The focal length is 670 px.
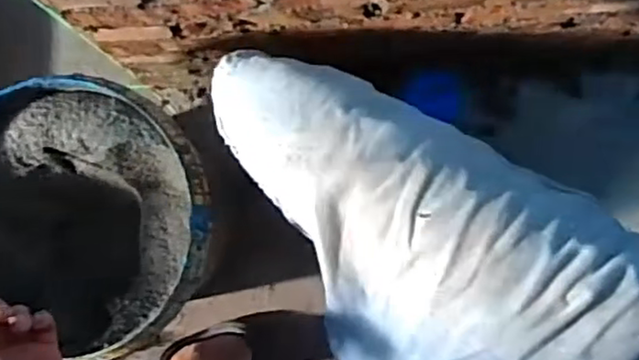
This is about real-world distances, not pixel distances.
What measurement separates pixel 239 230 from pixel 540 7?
0.530 meters

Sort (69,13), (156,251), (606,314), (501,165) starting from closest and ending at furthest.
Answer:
(606,314) → (501,165) → (69,13) → (156,251)

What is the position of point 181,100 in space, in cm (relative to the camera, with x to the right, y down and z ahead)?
(-22.3, -12.7, 105.8)

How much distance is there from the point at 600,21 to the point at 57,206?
0.730 meters

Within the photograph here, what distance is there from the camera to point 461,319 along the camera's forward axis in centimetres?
50.2

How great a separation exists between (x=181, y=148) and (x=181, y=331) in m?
0.425

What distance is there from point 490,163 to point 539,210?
0.055 meters

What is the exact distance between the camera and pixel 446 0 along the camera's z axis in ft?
2.492

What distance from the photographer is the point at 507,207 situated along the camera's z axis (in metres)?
0.492

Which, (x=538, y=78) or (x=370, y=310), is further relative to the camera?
(x=538, y=78)

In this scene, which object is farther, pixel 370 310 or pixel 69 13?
pixel 69 13

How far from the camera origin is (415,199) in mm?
498

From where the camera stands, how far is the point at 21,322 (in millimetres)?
530

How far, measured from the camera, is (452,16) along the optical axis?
83.2 cm

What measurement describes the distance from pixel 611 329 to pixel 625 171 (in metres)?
0.601

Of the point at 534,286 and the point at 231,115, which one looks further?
the point at 231,115

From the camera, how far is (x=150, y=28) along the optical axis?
2.560ft

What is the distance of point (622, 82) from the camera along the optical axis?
3.527 feet

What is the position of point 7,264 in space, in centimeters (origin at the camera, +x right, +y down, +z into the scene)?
(-39.0, 10.6, 79.6)

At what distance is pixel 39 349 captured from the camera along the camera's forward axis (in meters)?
0.535

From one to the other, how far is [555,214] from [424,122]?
118 millimetres

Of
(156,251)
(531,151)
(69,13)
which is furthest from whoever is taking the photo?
(531,151)

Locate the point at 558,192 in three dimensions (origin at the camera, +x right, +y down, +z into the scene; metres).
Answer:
(0.176, 0.010, 0.524)
